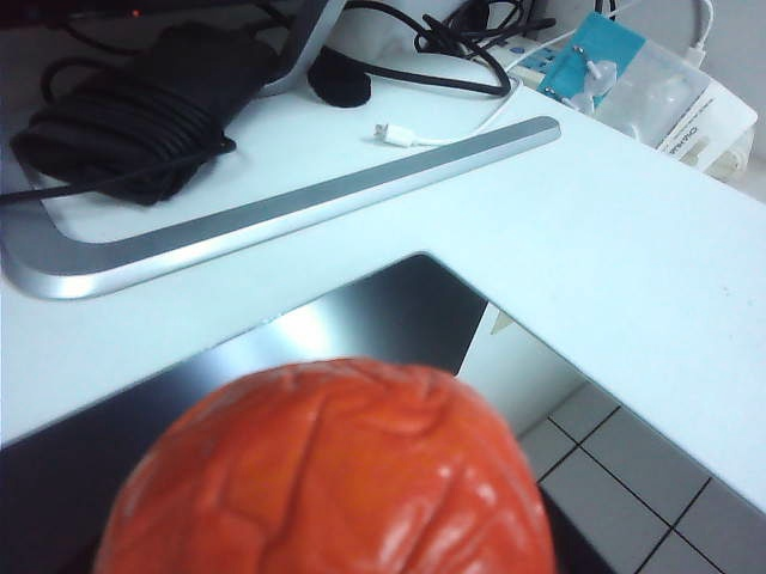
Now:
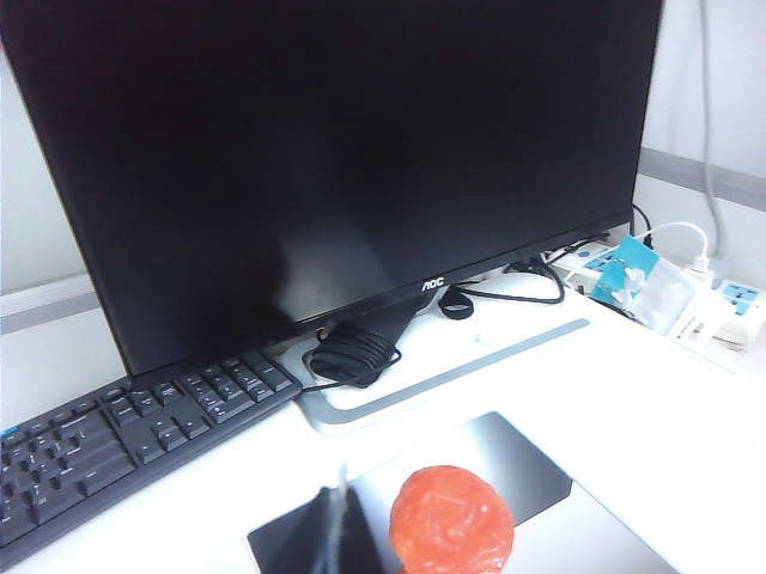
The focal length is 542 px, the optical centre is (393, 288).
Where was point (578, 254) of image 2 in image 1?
[509, 48]
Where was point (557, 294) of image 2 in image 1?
[499, 85]
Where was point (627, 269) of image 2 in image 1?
[590, 63]
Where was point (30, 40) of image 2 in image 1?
out of view
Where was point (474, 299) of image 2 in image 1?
[371, 77]
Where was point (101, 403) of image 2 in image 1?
out of view
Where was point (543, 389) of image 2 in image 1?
[503, 218]
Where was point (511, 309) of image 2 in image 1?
[431, 102]
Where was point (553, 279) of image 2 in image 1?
[489, 66]
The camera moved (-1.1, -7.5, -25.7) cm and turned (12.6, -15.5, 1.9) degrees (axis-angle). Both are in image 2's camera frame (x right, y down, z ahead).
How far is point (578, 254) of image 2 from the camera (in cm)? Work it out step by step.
Match in image 1: (509, 48)
Lens distortion: small
Without the rotation = (509, 48) rotated by (-12.6, 15.5, -1.9) degrees = (655, 159)
Shift in y = 159 − 254 = -95 px
Pixels from centre = 159 − 288 = -129 px
Depth = (focal length × move down − pixels from centre × move ahead) / shift = (542 × (-7.5) − (-129) × (-25.7)) / (-95) = (-4065 − 3315.3) / (-95) = -7380.3 / (-95) = 77.7 cm
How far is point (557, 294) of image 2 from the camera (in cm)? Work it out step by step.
Match in image 1: (499, 85)
Lens distortion: small
Without the rotation = (499, 85) rotated by (-12.6, 15.5, -1.9) degrees = (647, 195)
Shift in y = 195 − 294 = -99 px
Pixels from centre = 195 − 288 = -93 px
Depth = (focal length × move down − pixels from centre × move ahead) / shift = (542 × (-7.5) − (-93) × (-25.7)) / (-99) = (-4065 − 2390.1) / (-99) = -6455.1 / (-99) = 65.2 cm
